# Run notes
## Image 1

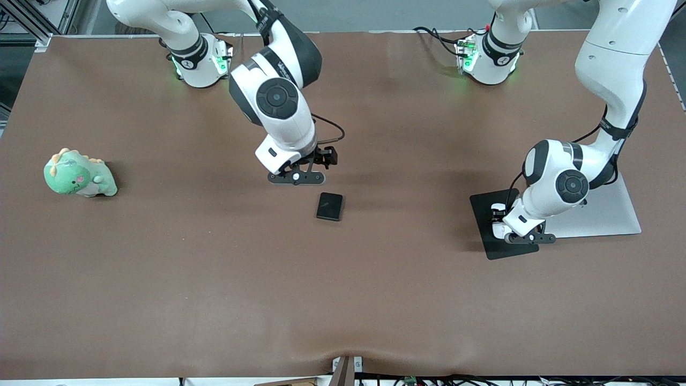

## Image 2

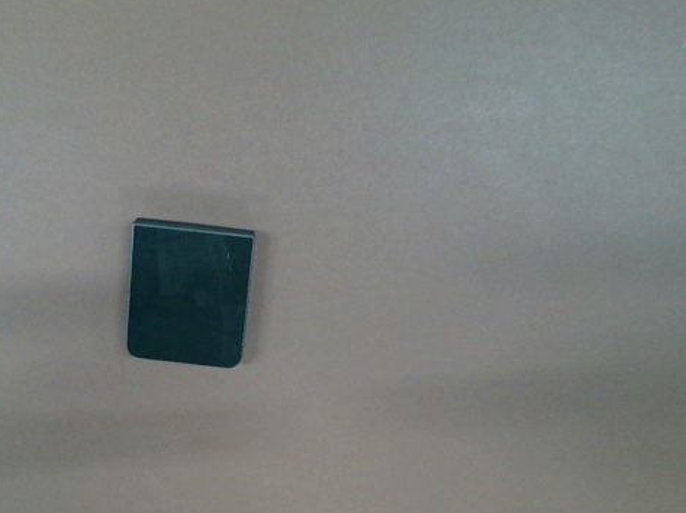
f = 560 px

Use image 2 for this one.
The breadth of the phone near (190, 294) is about 0.071 m.
